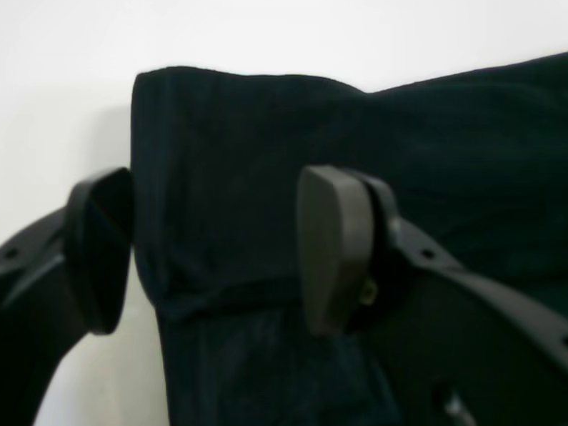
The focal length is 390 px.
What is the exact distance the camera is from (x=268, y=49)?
198 millimetres

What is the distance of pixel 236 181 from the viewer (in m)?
0.180

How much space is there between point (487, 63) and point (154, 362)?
213 millimetres

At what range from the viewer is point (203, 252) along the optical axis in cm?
17.2

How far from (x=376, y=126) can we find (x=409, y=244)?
0.373ft

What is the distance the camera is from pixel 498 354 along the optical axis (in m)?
0.065

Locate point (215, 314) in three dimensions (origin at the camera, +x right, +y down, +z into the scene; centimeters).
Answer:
(-3.1, 4.6, 17.1)

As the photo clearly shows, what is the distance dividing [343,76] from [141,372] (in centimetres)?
17.2

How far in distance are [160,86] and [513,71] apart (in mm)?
164

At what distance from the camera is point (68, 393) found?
0.559 feet

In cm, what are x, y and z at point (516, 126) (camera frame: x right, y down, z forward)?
(10.4, -4.0, 19.4)

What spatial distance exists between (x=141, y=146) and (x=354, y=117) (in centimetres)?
9.8

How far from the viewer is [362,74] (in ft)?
0.652

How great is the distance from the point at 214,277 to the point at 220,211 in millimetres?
30

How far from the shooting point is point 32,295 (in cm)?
6.6

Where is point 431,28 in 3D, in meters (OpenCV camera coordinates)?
(0.071, -0.090, 0.203)

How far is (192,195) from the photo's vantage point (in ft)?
0.572

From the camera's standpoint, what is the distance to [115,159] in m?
0.187
